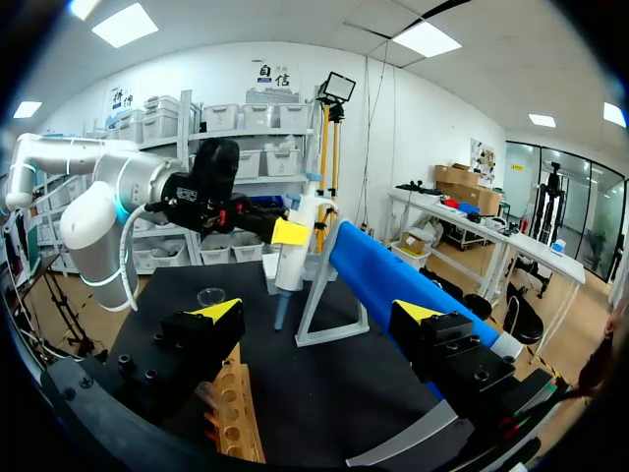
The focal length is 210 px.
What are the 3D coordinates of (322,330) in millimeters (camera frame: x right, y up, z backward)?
(9, -217, -411)

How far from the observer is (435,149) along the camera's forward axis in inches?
109.18

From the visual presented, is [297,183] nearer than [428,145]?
Yes

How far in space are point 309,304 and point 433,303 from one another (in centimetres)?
25.7

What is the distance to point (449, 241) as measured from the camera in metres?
2.90

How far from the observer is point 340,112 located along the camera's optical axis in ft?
5.48

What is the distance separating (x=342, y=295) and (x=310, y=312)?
215 mm

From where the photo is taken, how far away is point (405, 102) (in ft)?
7.76

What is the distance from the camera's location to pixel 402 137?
8.306 feet

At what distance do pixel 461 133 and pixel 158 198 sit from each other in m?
4.22

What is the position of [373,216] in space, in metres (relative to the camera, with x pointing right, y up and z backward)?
(0.765, 0.183, -2.798)

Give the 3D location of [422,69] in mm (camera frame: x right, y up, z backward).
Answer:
(1480, 2297, -2016)

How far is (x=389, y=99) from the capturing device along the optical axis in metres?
2.30

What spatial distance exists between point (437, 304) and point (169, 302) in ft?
2.06

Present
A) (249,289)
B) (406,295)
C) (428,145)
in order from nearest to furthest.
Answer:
(406,295)
(249,289)
(428,145)

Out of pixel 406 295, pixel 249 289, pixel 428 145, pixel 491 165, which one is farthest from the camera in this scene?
pixel 491 165

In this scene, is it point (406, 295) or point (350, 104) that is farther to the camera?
point (350, 104)

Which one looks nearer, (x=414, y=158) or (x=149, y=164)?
(x=149, y=164)

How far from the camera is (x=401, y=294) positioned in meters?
0.17

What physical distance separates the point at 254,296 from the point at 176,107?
1984 mm

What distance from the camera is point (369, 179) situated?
101.91 inches

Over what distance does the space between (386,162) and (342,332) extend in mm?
2603

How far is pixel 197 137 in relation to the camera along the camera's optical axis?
1403 mm
